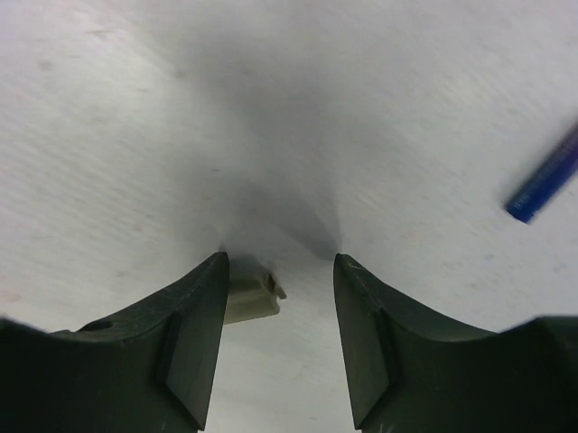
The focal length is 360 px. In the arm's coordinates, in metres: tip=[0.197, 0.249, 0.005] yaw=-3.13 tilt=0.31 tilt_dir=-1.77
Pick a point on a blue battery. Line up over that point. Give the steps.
Blue battery: pixel (558, 169)
Spot straight below the gripper: (279, 255)
Offset right in the picture ≈ 0.102 m
Offset up in the picture ≈ 0.042 m
Picture right, in the arm's axes = (cos(yaw), sin(yaw)) = (cos(-3.13), sin(-3.13)) = (-1.000, -0.012)
Picture up, in the arm's axes = (-sin(yaw), cos(yaw)) = (0.012, -1.000)
Move = offset right × picture right + offset up × picture up = 0.102 × (-1.000, -0.012) + 0.042 × (0.012, -1.000) = (-0.101, -0.043) m
Goal = tip + move = (0.197, 0.249) + (-0.101, -0.043) = (0.096, 0.206) m
Length of the move = √((-0.101)² + (-0.043)²) = 0.110 m
Lined up already (within 0.02 m)? 0.110 ≥ 0.02, so no
